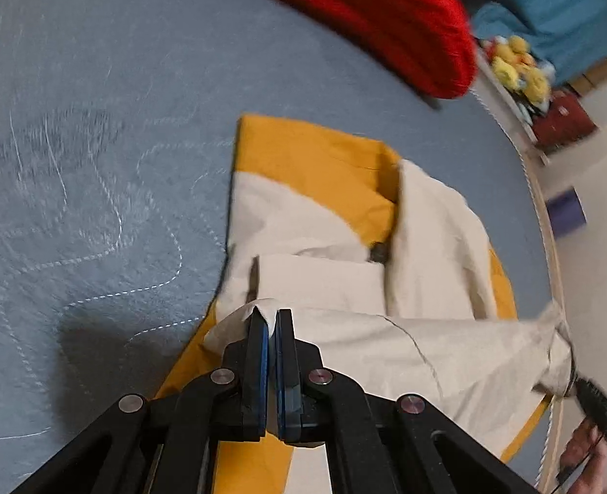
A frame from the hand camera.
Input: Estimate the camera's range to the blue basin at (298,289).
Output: The camera can't see the blue basin from here.
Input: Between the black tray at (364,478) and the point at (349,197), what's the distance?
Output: I can't answer that: there isn't a black tray in the photo.
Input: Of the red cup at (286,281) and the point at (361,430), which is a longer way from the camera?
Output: I don't see the red cup anywhere in the frame.
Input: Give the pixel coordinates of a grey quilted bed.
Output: (31,149)
